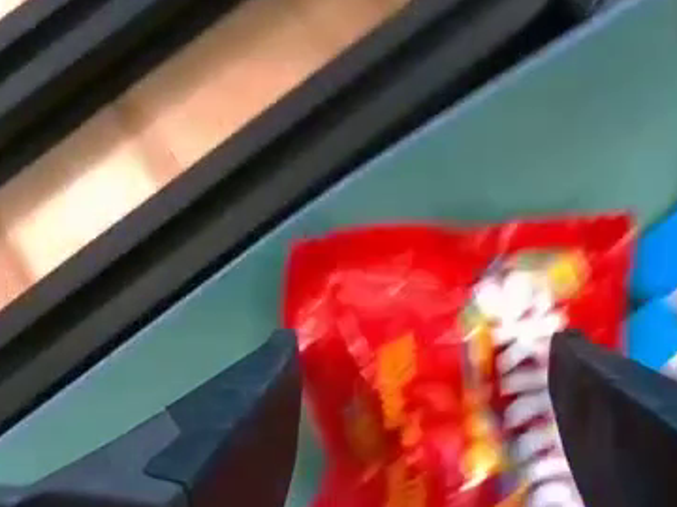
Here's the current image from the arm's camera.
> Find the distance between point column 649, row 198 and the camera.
around 12.3 cm
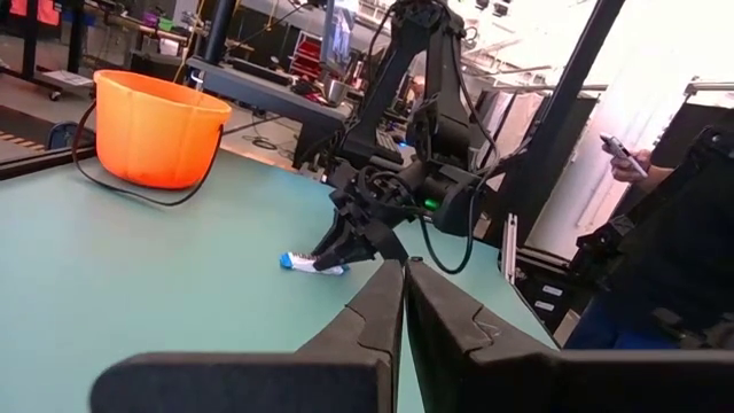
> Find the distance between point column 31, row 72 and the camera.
around 396.3 cm
